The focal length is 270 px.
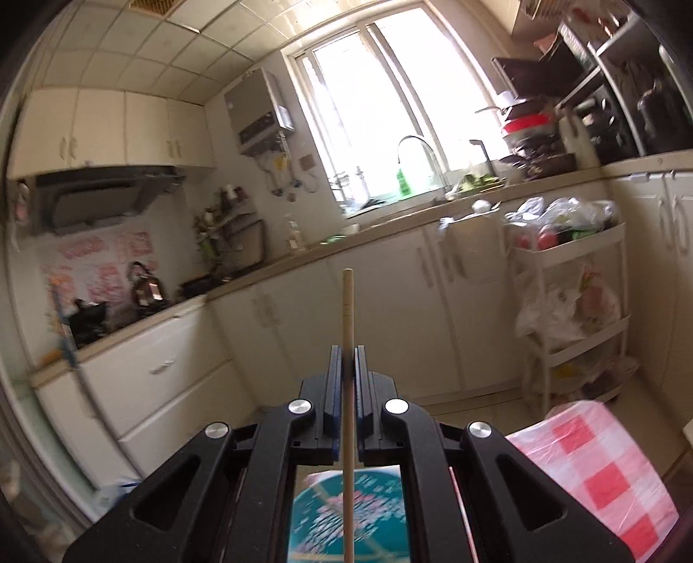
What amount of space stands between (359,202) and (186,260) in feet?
4.39

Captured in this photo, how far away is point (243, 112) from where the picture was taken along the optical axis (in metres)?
1.32

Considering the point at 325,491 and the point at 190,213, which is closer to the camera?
the point at 325,491

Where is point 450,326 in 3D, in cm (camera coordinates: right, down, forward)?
(36.9, 13.3, 90.8)

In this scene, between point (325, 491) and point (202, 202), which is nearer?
point (325, 491)

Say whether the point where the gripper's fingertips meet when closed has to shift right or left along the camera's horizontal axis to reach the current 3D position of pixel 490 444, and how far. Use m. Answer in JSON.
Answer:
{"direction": "right", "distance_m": 0.039}

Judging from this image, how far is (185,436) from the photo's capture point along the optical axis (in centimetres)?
92.5

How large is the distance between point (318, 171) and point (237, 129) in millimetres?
625

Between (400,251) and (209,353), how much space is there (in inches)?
41.67

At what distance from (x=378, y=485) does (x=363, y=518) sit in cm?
4.1

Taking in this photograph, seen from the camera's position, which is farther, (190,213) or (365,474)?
(190,213)

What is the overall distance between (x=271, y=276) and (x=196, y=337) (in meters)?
0.53

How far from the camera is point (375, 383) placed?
93mm

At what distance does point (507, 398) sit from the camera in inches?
34.59

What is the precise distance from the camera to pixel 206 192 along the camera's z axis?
1708 mm

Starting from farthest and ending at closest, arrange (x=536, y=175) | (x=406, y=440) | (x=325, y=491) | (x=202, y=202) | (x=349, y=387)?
(x=202, y=202) > (x=536, y=175) > (x=325, y=491) > (x=349, y=387) > (x=406, y=440)

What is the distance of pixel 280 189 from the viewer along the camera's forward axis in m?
1.55

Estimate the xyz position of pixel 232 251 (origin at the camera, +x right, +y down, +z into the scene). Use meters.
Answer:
(-0.758, -0.250, 1.618)

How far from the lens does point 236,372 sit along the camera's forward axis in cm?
134.0

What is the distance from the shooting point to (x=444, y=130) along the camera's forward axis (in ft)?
4.08

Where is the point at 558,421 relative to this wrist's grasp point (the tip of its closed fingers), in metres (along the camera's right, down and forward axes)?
(0.327, 0.169, 0.150)

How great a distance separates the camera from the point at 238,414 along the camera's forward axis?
126.2 centimetres

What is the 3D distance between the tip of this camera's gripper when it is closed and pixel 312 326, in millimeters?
997

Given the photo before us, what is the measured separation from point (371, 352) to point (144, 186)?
61.07 inches

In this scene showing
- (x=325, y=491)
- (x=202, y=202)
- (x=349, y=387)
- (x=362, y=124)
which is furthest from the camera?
(x=202, y=202)

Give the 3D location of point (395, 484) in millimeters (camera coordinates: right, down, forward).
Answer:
(42, 171, 187)

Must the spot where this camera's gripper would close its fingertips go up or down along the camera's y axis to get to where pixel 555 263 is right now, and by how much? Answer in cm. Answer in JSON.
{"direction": "up", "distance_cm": 9.9}
